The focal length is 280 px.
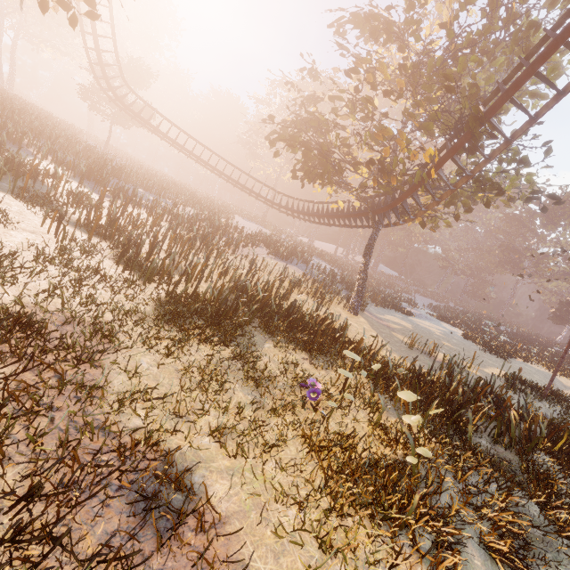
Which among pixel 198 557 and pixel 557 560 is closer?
pixel 198 557

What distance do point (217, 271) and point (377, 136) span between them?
9498 millimetres

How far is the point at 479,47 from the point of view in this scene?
1432 cm

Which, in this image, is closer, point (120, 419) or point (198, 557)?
point (198, 557)

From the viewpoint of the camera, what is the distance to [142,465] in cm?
401

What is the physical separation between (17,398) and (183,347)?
324 cm

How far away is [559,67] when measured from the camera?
13734mm

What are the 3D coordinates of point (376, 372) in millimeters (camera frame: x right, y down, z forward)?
(3476, 3340, 10852)

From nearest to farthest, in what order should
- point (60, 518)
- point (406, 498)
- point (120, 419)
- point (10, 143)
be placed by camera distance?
1. point (60, 518)
2. point (120, 419)
3. point (406, 498)
4. point (10, 143)

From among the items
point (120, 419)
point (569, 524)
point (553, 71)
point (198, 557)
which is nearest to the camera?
point (198, 557)

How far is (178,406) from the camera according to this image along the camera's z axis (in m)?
5.13

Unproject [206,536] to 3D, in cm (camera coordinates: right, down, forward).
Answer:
(-99, 316, 358)

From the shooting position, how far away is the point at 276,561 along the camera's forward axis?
3.54 metres

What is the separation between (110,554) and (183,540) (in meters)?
0.75

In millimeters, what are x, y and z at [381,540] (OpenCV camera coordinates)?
(1425, 3763, 4203)

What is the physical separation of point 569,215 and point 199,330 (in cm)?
6967

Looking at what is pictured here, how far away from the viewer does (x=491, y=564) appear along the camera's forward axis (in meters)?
5.08

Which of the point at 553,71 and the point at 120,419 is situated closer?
the point at 120,419

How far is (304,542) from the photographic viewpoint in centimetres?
385

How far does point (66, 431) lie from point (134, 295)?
4.46m

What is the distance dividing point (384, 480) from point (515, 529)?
105 inches

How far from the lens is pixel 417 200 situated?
15289 millimetres

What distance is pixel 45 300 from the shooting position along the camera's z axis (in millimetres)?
6043
